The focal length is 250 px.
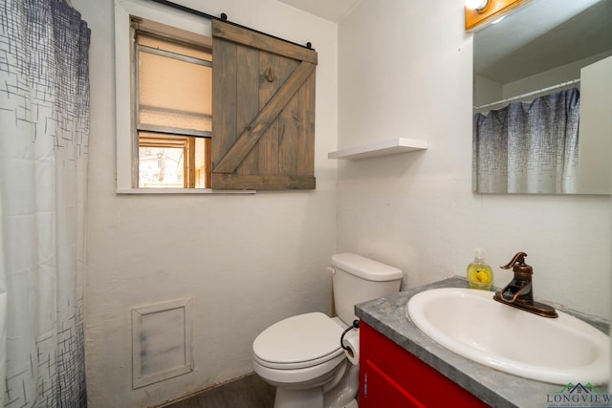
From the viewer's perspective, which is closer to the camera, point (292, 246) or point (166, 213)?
point (166, 213)

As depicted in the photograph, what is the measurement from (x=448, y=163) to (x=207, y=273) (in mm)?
1436

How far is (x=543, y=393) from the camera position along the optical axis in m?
0.47

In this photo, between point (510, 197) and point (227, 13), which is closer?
point (510, 197)

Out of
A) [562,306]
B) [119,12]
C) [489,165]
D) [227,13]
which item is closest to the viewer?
[562,306]

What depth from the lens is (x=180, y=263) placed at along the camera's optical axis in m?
1.45

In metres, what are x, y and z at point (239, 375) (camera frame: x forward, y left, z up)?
(1.62, 0.43, -1.11)

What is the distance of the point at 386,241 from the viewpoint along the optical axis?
1.48 metres

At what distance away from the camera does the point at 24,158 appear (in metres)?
0.75

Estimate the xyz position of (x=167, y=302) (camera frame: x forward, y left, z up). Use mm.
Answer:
(1425, 782, -558)

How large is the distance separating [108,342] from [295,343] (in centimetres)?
98

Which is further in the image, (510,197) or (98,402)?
(98,402)

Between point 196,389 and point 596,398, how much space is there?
5.73ft

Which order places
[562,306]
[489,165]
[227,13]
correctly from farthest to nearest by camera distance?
[227,13], [489,165], [562,306]

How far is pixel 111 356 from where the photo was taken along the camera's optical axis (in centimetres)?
132

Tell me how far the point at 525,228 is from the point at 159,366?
6.15ft

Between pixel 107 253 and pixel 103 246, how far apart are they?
4 cm

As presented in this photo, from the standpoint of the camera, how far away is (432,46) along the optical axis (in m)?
1.22

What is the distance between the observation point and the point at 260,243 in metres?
1.67

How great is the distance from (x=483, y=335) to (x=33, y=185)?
152 centimetres

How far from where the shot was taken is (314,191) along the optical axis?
6.07 feet

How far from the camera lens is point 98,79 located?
1.26 metres

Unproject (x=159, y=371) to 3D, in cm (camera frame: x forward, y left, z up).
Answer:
(141, 82, -94)
